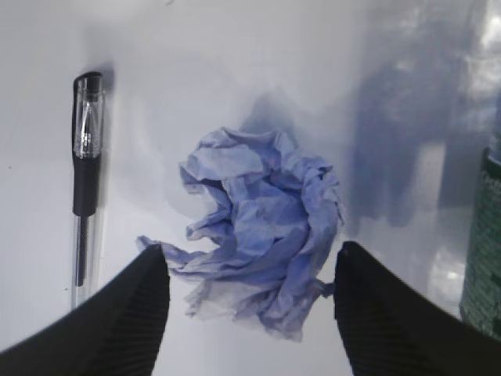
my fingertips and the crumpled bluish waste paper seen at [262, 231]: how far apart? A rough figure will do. 1 centimetre
